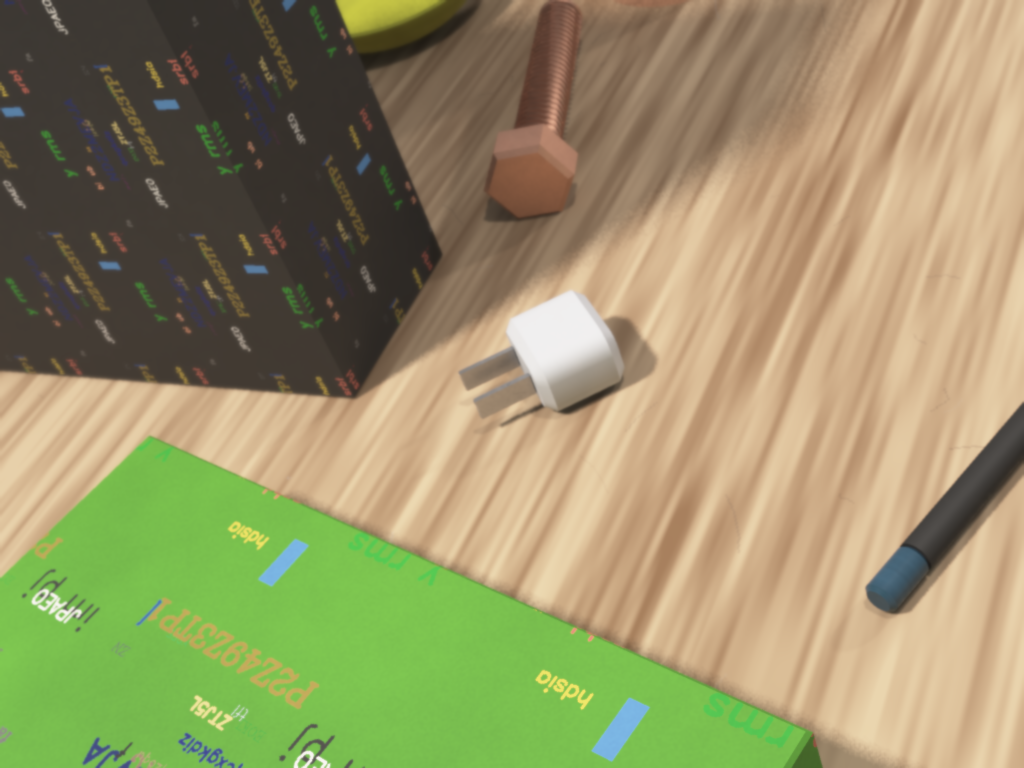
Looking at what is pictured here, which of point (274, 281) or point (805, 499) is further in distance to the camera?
point (274, 281)

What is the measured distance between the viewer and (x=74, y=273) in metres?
0.384

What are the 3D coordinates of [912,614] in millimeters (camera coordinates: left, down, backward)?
(-81, 47, -274)

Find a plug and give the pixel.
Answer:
(550, 357)

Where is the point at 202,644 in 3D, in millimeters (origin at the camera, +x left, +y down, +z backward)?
(62, 52, -271)

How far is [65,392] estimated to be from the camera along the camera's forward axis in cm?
42.2

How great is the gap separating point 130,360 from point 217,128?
0.111m

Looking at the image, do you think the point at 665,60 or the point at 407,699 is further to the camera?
the point at 665,60

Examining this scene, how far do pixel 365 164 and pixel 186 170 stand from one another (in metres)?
0.058

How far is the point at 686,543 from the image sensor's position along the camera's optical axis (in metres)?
0.305

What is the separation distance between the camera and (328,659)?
0.849 feet

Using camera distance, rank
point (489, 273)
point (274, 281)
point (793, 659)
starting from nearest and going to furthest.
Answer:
1. point (793, 659)
2. point (274, 281)
3. point (489, 273)

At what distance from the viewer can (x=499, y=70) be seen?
0.489 meters

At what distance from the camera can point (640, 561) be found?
12.01 inches

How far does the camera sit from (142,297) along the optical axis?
0.380 meters

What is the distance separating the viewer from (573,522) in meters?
0.320

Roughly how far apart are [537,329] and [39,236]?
14.4cm

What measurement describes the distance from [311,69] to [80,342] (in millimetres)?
120
